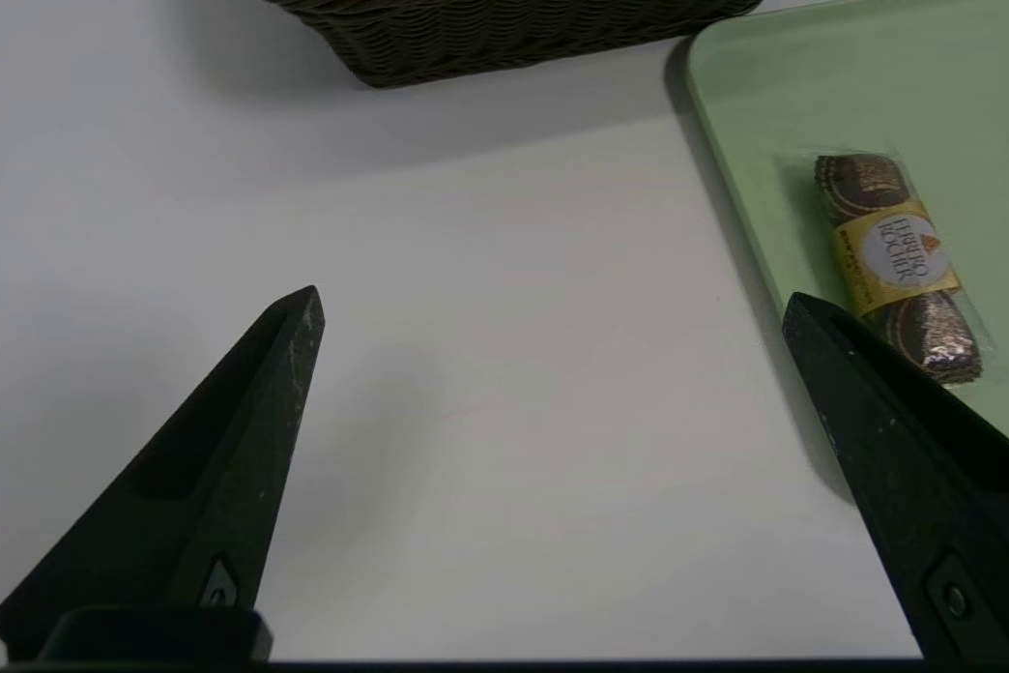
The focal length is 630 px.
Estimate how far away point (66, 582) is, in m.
0.064
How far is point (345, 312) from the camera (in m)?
0.291
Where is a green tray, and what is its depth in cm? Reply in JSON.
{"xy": [931, 74], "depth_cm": 34.6}
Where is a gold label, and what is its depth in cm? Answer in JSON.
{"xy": [887, 244], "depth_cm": 27.6}
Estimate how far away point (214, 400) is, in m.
0.089
